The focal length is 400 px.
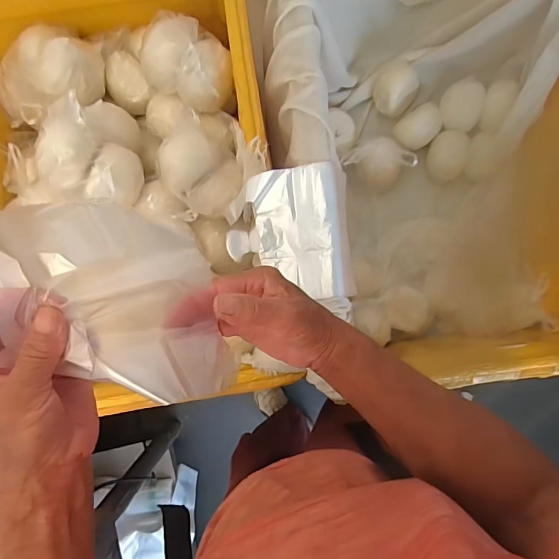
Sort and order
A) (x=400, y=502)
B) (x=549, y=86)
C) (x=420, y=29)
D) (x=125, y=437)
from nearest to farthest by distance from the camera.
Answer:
(x=400, y=502) < (x=549, y=86) < (x=420, y=29) < (x=125, y=437)

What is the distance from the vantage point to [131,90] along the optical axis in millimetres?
610

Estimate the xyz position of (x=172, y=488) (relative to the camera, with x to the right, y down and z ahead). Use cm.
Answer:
(-26.9, 52.8, 100.5)

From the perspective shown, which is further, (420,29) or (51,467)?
(420,29)

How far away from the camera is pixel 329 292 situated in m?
0.489

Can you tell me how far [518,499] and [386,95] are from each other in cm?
67.9

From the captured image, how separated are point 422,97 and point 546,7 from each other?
23.8 cm

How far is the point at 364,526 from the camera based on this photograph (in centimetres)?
27.8

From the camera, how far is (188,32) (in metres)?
0.527

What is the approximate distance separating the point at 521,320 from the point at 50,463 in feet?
2.339

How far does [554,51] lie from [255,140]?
0.457 meters

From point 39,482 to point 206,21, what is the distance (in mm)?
640

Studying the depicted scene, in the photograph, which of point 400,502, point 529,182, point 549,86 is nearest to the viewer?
point 400,502

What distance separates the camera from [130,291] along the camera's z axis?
0.866 feet

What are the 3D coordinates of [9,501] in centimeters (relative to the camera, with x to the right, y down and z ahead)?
(-15.4, 12.6, 22.9)

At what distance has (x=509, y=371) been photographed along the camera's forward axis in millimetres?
481

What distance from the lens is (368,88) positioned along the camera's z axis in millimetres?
762

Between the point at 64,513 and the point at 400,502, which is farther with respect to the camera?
the point at 400,502

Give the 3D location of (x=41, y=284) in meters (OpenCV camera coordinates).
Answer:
(-0.135, 0.003, 0.232)

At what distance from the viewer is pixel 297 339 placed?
0.285 m

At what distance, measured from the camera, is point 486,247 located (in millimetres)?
741

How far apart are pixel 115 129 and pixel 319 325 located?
0.439 m

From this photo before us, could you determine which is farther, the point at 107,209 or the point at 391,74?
the point at 391,74
